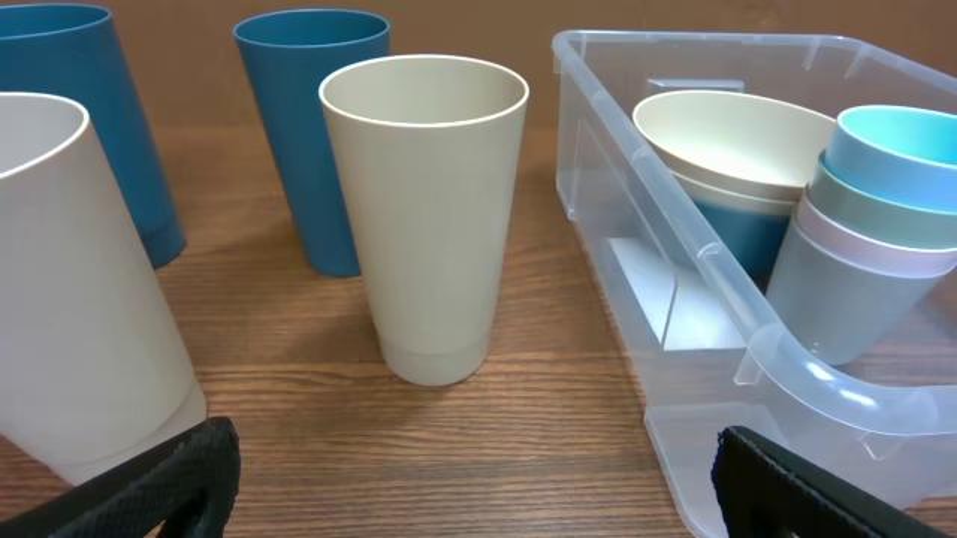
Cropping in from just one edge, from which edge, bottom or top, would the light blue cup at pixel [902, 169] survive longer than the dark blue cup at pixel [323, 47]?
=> top
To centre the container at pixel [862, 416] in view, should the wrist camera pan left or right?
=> right
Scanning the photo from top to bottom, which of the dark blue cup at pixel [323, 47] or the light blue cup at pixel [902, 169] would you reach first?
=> the dark blue cup
